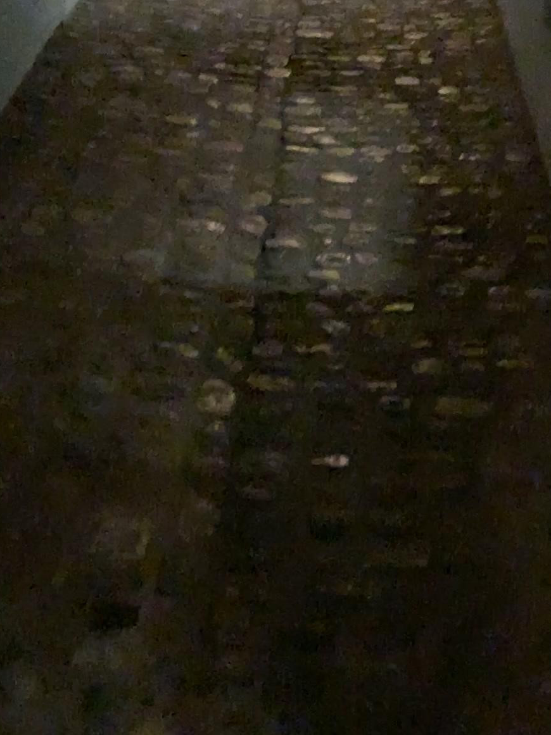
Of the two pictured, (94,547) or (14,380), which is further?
(14,380)

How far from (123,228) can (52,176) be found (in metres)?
0.36

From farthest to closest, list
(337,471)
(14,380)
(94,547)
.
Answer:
1. (14,380)
2. (337,471)
3. (94,547)

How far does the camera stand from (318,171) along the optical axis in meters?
2.93

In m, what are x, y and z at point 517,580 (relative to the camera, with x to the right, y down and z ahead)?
(0.40, 0.35, 1.64)

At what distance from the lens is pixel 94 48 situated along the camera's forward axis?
3739 millimetres

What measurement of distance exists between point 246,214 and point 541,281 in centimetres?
81

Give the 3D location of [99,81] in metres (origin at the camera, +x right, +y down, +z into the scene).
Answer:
(-0.59, -0.97, 3.45)

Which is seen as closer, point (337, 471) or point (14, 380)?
point (337, 471)

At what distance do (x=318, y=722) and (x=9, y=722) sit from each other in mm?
427

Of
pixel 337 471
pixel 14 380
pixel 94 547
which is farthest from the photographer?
pixel 14 380

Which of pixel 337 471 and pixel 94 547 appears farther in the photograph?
pixel 337 471

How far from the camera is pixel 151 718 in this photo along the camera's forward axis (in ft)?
4.71

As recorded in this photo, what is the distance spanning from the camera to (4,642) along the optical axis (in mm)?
1533

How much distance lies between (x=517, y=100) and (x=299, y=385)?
181cm

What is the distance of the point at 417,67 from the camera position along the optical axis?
3.71m

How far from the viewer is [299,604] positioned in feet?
5.28

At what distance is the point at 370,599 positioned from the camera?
63.3 inches

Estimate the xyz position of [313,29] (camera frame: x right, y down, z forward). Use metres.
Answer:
(0.16, -1.38, 4.09)

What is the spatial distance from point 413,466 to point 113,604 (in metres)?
0.60

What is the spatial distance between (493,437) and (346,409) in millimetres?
299

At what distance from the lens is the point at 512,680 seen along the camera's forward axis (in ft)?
4.84

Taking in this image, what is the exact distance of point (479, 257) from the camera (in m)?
2.50
